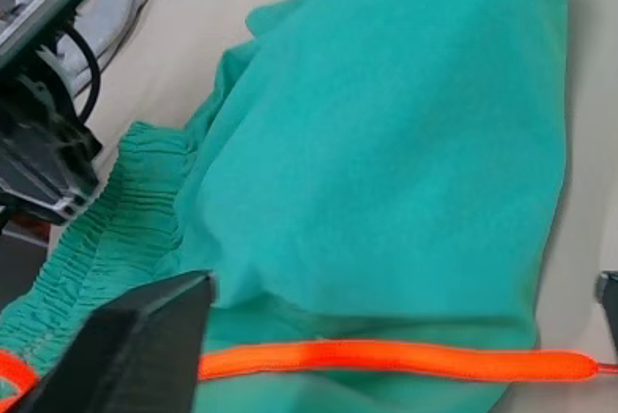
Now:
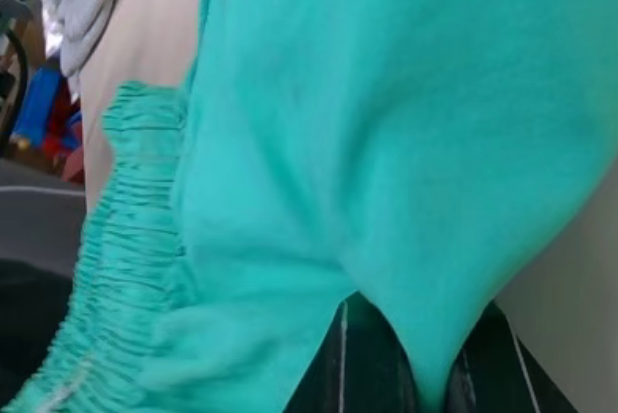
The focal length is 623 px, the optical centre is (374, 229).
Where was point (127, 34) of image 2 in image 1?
[126, 76]
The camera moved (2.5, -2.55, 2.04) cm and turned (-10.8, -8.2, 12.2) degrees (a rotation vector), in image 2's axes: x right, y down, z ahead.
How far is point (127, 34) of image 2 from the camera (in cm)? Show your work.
Same point in image 1: (126, 76)
Lens distortion: small
Corrected for the turn = (126, 76) rotated by (10.8, 8.2, -12.2) degrees = (174, 5)
Disparity in x = 174 - 127 = 47 px
Pixels from centre = 174 - 374 = -200 px
Depth = (focal length × move right - pixels from centre × move ahead) / disparity = (623 × 2.5 - (-200) × 2.04) / 47 = (1557.5 - (-408)) / 47 = 1965.5 / 47 = 41.8 cm
